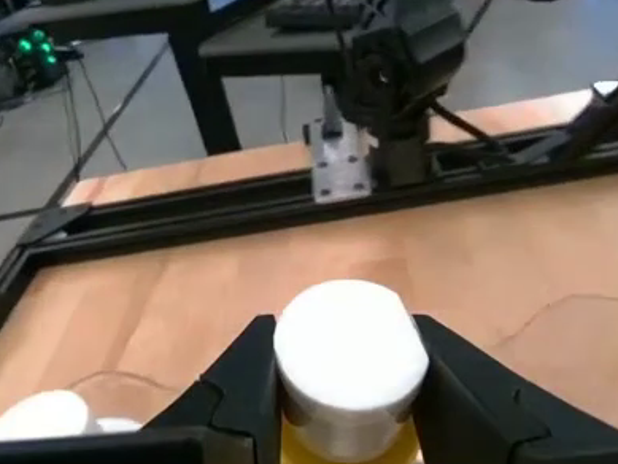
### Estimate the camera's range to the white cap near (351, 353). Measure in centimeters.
Roughly 8.6 centimeters.

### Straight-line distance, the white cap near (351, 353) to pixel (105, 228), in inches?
About 19.1 inches apart.

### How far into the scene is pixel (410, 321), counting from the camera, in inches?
3.7 inches or so.

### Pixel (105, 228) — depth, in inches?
Depth: 20.5 inches.

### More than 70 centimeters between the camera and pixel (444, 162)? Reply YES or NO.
NO

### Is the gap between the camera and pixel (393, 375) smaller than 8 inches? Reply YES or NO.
YES

